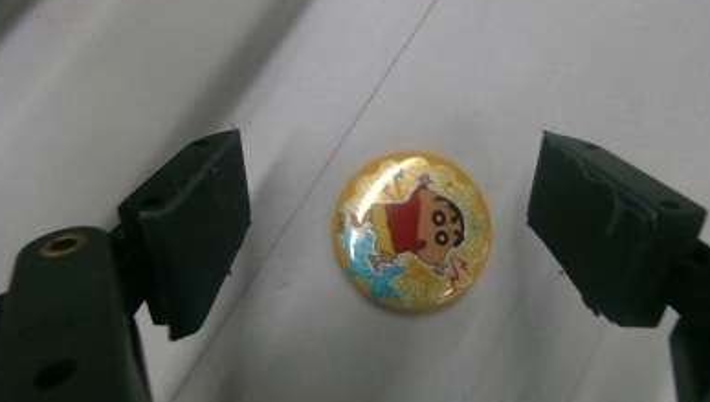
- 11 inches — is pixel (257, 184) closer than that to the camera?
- yes
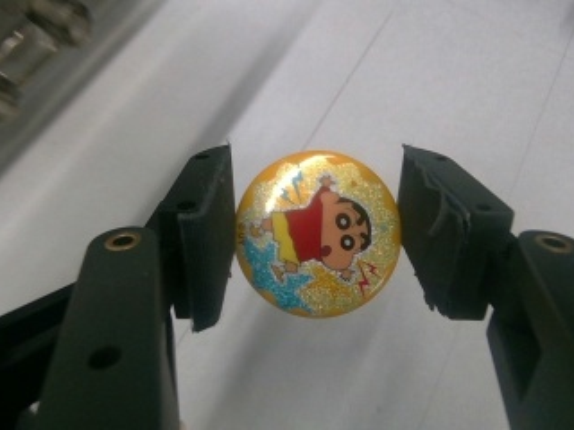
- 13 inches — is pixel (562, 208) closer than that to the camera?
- yes
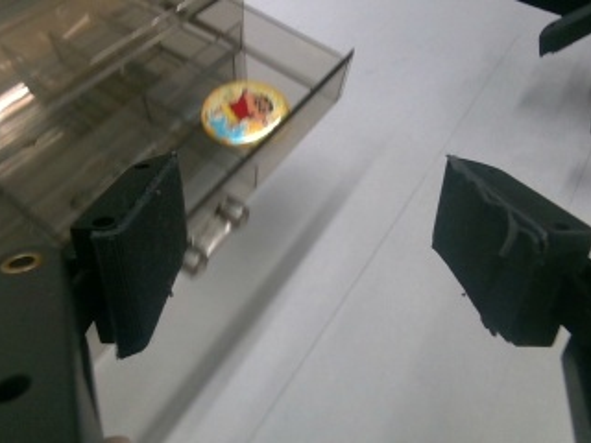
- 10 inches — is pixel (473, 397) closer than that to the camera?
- yes
